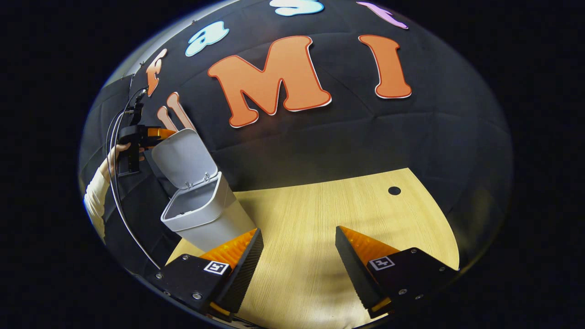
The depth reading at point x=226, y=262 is 3.1 in.
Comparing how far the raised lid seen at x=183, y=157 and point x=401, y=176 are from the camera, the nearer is the raised lid seen at x=183, y=157.
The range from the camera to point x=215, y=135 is 20.1 in.
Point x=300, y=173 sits 24.3 in from the camera.
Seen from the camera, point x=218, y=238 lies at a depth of 13.0 in.
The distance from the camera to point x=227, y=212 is 13.1 in.
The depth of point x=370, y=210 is 17.8 in.
